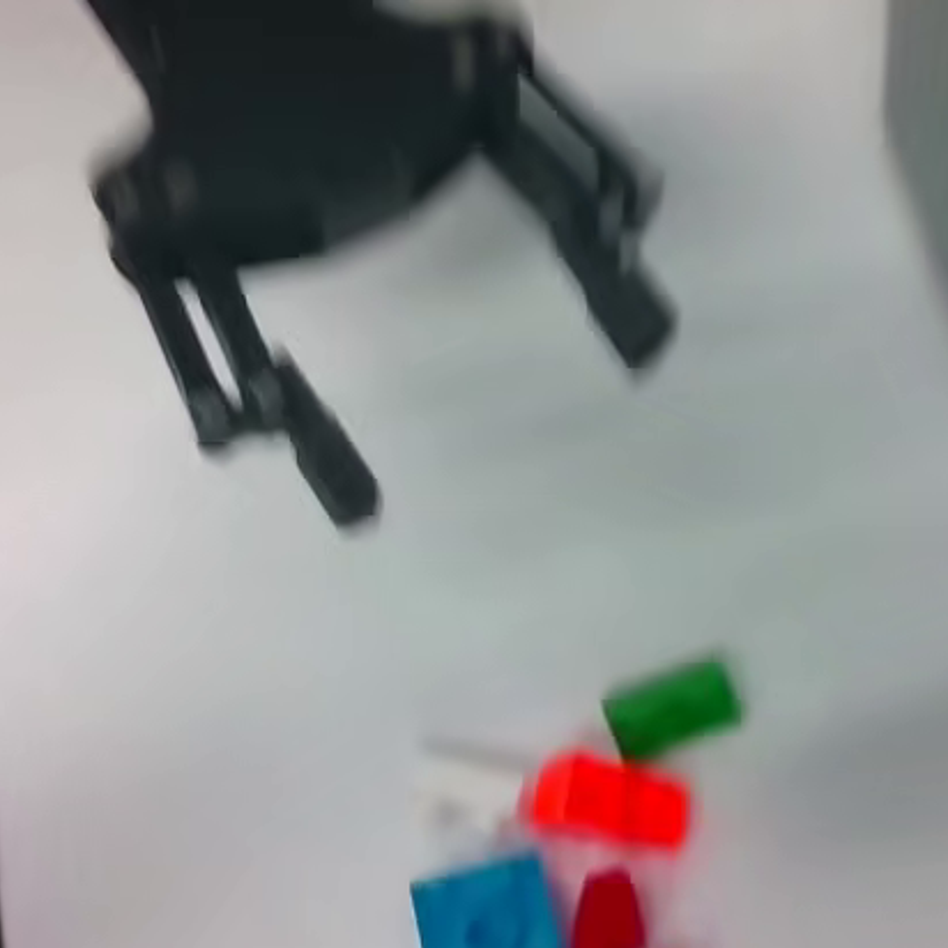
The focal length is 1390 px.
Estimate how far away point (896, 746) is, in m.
0.338
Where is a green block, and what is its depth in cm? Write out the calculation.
Pixel: (682, 702)
Opposite edges: (614, 733), (733, 683)
Apparent span = √((733 − 614)² + (733 − 683)²) = 129 px
Actual span ≈ 3.1 cm
Distance = focal length × actual span ÷ apparent span = 1390 × 3.1 ÷ 129 = 33.4 cm
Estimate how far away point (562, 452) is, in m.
0.391
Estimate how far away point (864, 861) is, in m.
0.327
